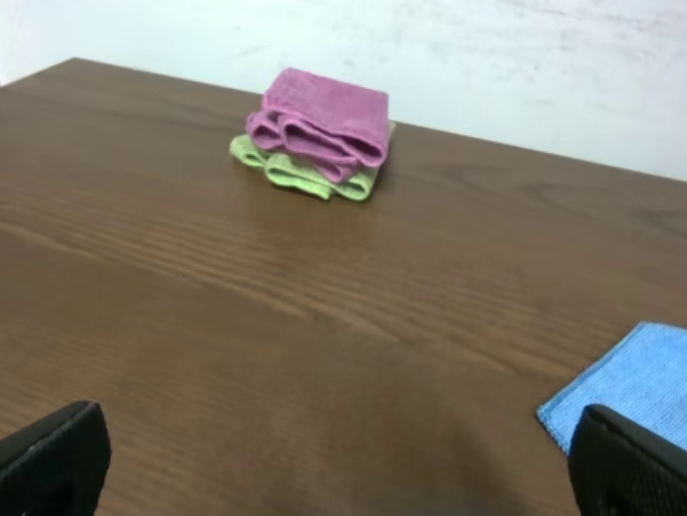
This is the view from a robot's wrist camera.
Q1. How far does point x=67, y=311 lie from the point of view of this shot?
[a] 88.3 centimeters
[b] 53.1 centimeters
[c] 32.0 centimeters
A1. c

Q2. Can you tell me which is farther away, point x=312, y=88 or point x=243, y=264?
[a] point x=243, y=264
[b] point x=312, y=88
A2. b

Q3. At what distance from the camera does point x=125, y=22 appear?
[a] 201.8 centimeters
[b] 40.2 centimeters
[c] 117.9 centimeters
[d] 68.9 centimeters
A3. d

Q4. Which lies at the greater depth: point x=427, y=323 or point x=290, y=460?
[a] point x=290, y=460
[b] point x=427, y=323
A4. b

Q5. How much is the distance from point x=290, y=460 to point x=427, y=323?
[a] 8.3 centimeters
[b] 13.5 centimeters
A5. b

Q6. Check: point x=631, y=410 nearer than 54 centimeters to camera?
[a] No
[b] Yes
A6. b

